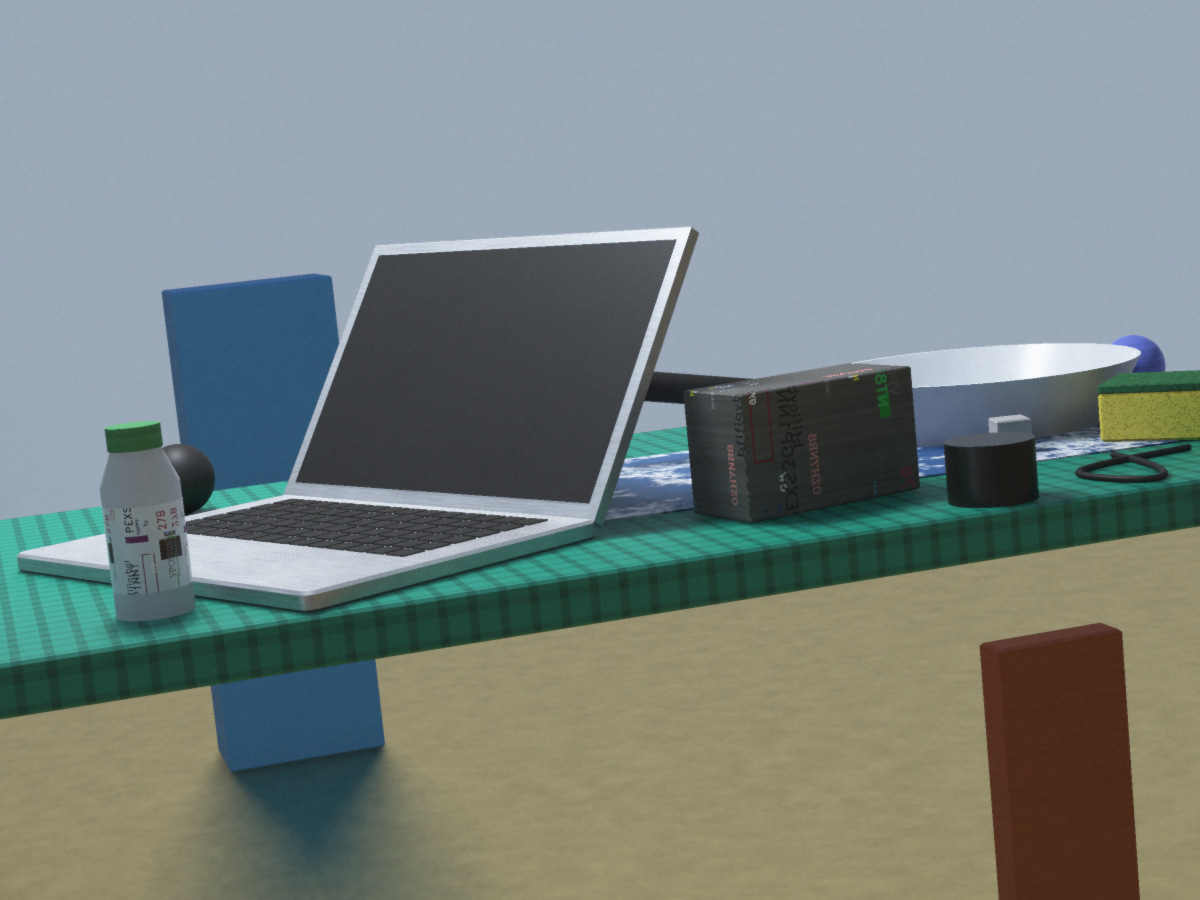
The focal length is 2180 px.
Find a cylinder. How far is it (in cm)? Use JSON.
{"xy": [991, 470], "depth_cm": 127.1}
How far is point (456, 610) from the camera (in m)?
1.18
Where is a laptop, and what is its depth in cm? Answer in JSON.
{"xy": [448, 422], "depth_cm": 143.1}
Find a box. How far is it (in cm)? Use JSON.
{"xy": [801, 441], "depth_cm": 130.7}
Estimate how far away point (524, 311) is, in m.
1.42
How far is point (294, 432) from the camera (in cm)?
437.3
